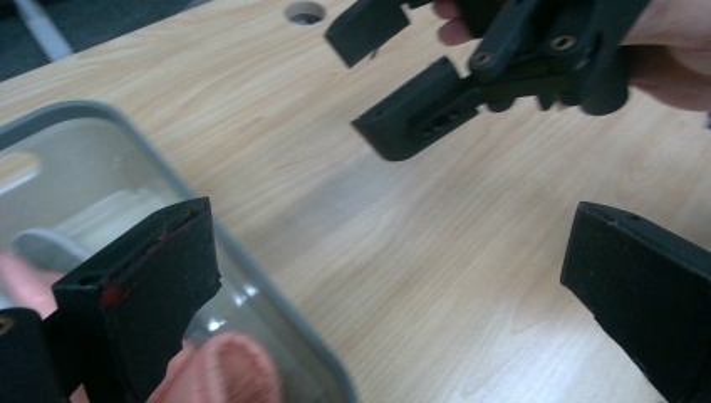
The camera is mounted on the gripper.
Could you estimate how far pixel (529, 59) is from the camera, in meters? About 0.111m.
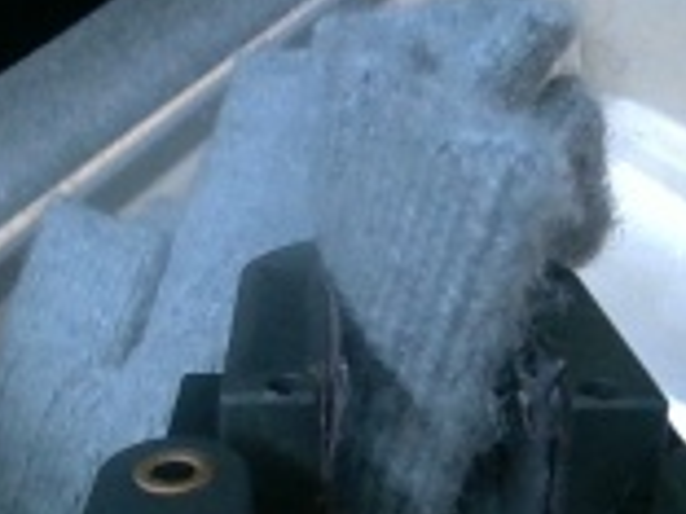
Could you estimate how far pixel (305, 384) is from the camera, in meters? About 0.077m.
